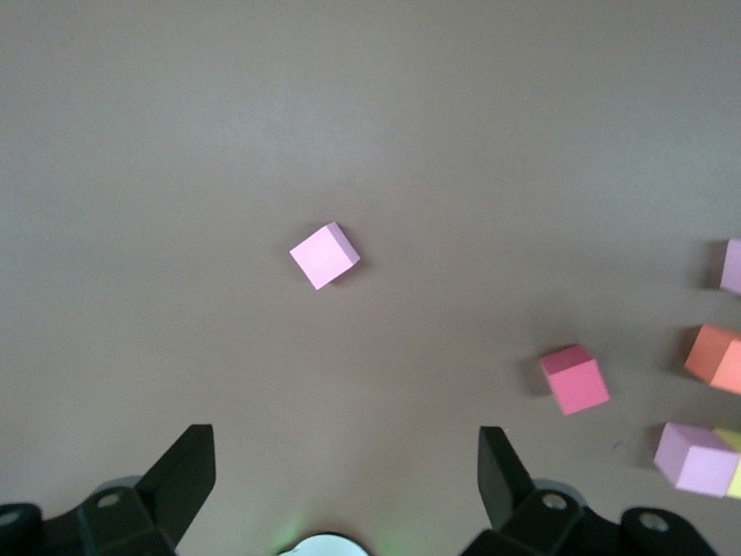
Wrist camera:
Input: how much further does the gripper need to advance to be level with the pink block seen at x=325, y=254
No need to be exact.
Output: 42 cm
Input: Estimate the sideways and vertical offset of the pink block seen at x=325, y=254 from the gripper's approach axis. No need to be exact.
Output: Left 5 cm, up 6 cm
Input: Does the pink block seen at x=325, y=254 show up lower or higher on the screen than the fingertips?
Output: Higher
